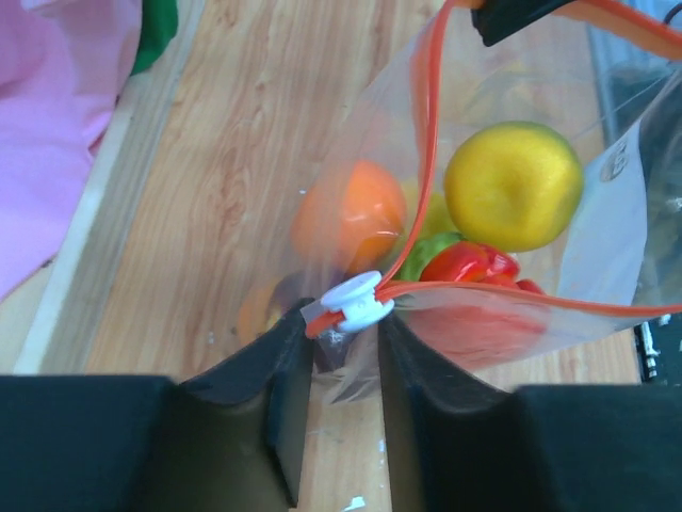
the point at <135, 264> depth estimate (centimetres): 33.8
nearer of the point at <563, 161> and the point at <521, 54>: point at <563, 161>
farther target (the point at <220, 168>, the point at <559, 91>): point at <559, 91>
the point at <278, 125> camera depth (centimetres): 40.9
